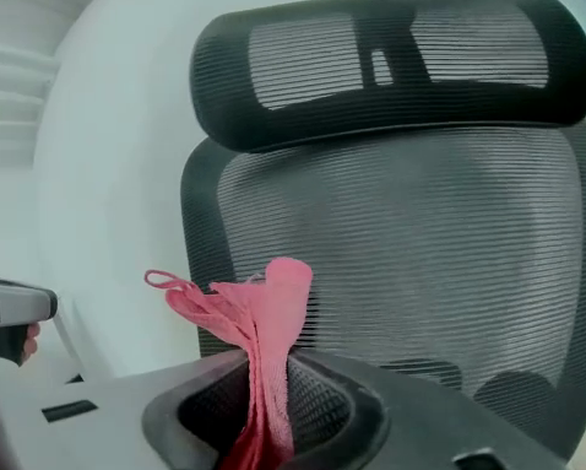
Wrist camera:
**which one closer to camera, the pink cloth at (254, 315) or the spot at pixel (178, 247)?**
pink cloth at (254, 315)

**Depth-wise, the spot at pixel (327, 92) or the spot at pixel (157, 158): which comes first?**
spot at pixel (327, 92)

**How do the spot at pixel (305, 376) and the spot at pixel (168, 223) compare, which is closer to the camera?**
spot at pixel (305, 376)

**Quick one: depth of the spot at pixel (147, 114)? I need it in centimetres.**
28.6

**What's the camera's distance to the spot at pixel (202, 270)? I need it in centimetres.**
18.5

